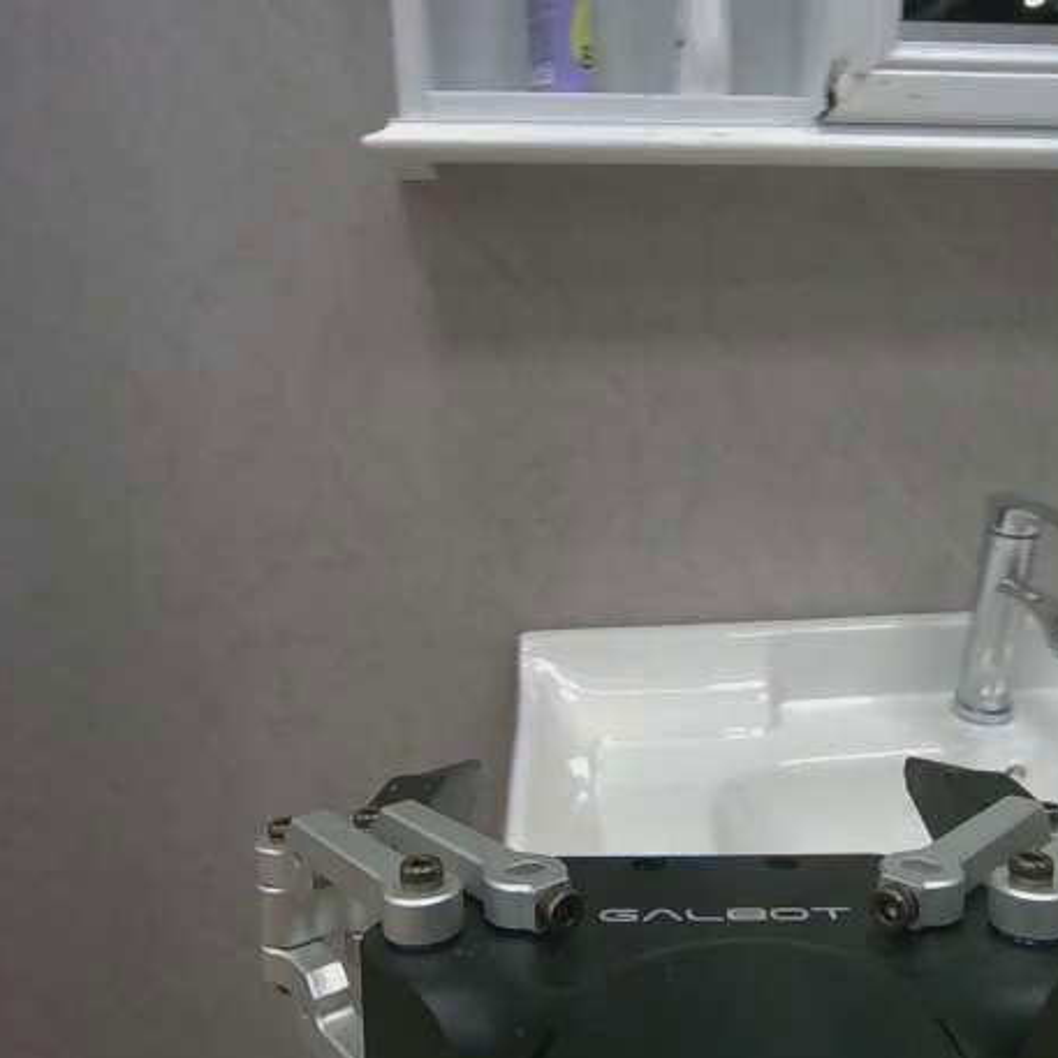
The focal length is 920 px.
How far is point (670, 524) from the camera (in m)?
0.779
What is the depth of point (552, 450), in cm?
75.0
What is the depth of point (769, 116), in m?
0.600
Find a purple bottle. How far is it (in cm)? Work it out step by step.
Pixel: (568, 52)
Opposite edges: (531, 46), (593, 46)
Apparent span = 593 - 531 = 62 px
Actual span ≈ 4.2 cm
Depth = focal length × actual span / apparent span = 920 × 4.2 / 62 = 62.3 cm
